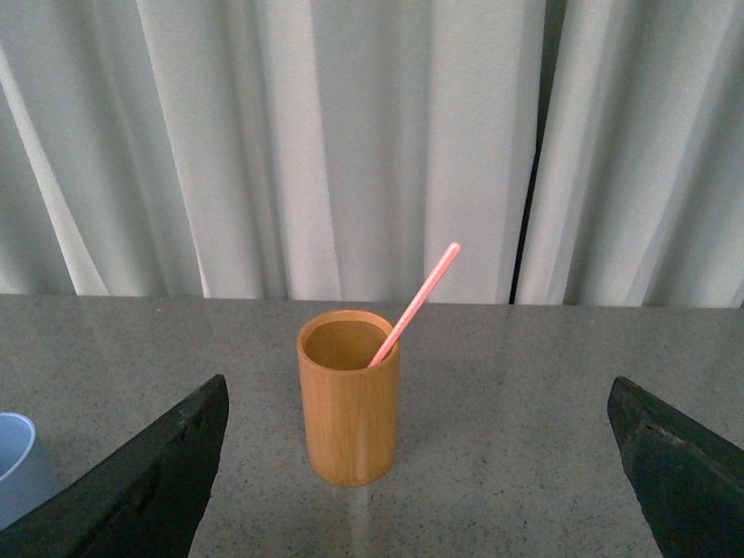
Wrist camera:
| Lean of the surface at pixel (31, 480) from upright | 7 degrees |
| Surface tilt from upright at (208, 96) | 3 degrees |
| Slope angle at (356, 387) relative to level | 89 degrees |
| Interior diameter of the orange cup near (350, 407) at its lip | 7.1 cm |
